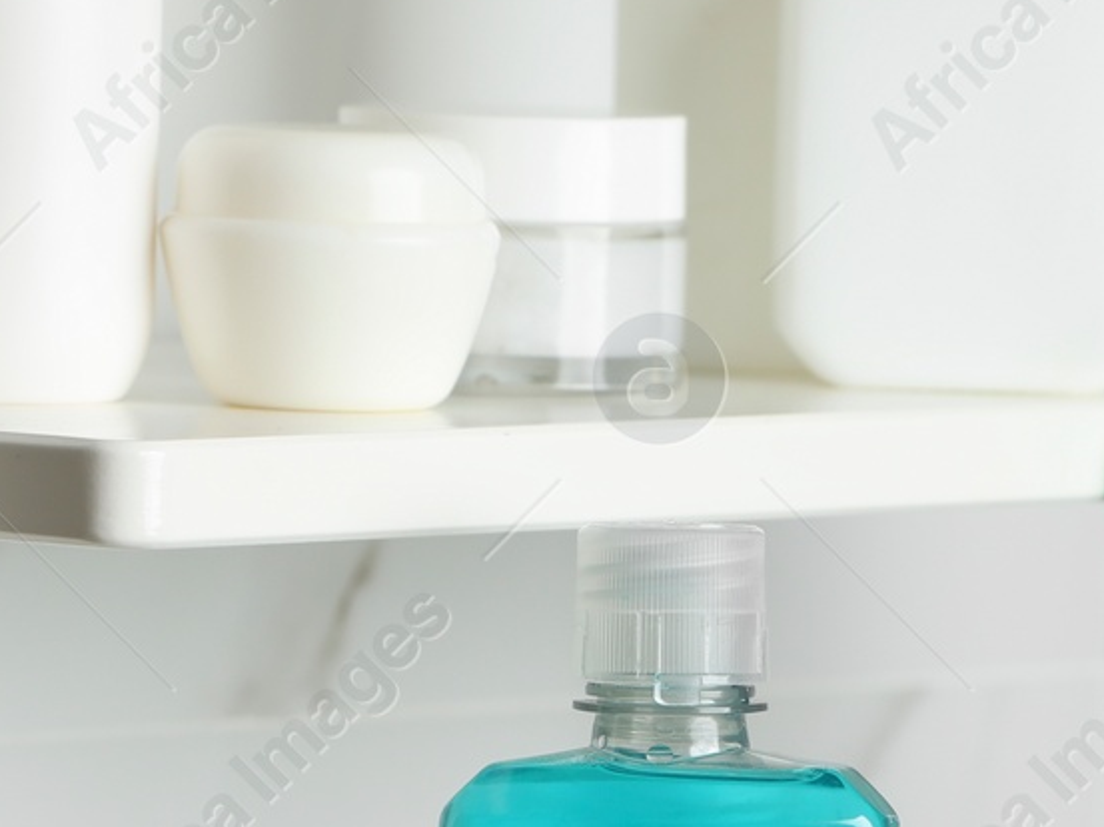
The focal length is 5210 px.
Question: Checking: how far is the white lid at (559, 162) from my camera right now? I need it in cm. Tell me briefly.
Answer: About 96.3 cm.

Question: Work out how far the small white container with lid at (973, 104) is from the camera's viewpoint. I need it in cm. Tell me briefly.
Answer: About 101.2 cm.

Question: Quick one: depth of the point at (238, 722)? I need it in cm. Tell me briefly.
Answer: 108.2 cm.

